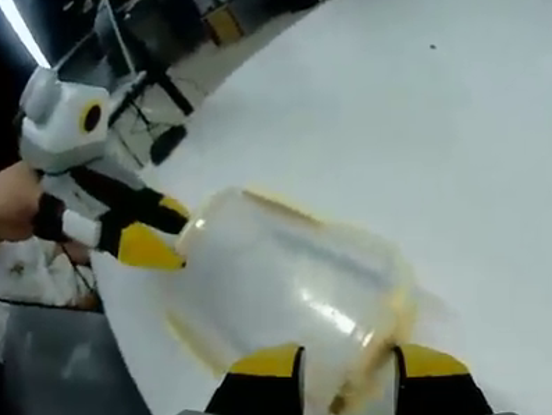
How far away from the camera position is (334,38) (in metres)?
0.54

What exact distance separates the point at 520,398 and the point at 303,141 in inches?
13.36

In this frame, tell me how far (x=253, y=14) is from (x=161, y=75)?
4314mm

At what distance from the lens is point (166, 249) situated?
7.82 inches

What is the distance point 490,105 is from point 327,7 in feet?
2.41

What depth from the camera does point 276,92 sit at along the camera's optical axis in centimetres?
48.7

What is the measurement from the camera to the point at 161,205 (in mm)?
255

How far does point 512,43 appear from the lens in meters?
0.27

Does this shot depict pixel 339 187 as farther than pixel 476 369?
Yes

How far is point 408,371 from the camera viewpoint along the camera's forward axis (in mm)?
76

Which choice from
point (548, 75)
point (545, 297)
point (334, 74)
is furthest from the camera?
point (334, 74)

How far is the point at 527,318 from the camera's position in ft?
0.41

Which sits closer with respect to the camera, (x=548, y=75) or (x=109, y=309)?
(x=548, y=75)

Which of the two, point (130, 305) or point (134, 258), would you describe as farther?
point (130, 305)

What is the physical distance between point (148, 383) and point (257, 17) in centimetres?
509.7

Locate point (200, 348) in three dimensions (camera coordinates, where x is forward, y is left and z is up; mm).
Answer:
(252, 77, -131)

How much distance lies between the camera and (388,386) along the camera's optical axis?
0.16 meters

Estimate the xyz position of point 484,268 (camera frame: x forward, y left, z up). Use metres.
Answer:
(0.163, -0.141, -0.043)

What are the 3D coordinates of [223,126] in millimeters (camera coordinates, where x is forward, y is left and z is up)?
(513, 99, 144)

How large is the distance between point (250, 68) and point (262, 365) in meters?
0.69

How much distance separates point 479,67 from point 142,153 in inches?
41.50

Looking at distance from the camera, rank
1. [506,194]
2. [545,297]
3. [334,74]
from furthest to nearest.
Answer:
1. [334,74]
2. [506,194]
3. [545,297]

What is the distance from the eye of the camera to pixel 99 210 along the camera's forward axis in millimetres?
194
